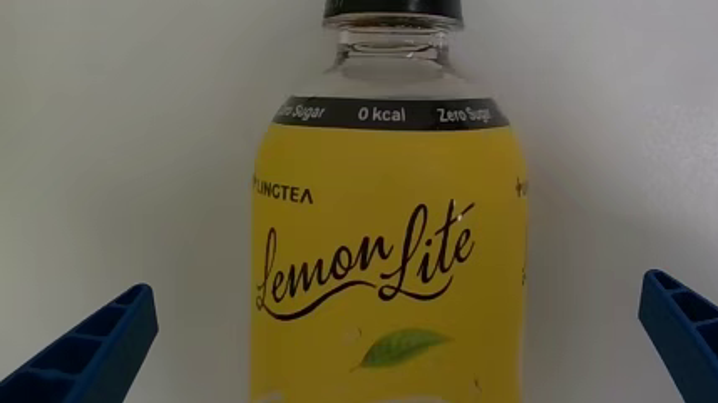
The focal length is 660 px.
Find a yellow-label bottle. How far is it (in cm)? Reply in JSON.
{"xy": [389, 248], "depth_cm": 12.4}
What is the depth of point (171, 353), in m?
0.205
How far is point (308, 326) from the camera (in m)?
0.127
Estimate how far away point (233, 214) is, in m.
0.200
